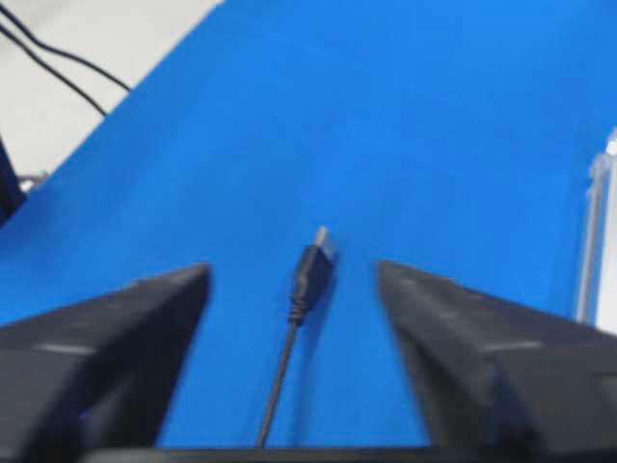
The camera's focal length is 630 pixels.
Query: i need the depth for the point at (463, 255)
(Unit: centimetres)
Result: 28.3 cm
Query: Checking: how far is the point at (309, 241) from my camera right now (centimetres)?
Result: 28.2 cm
Query: From this vantage point, how far off is the point at (586, 58) (centimetres)?
Result: 38.0 cm
Query: How far away does the point at (249, 151) sit from the point where this was shot (centimetres)?
Result: 31.2 cm
Query: What's the camera depth reading for the point at (431, 204) (centimetres)?
Result: 30.0 cm
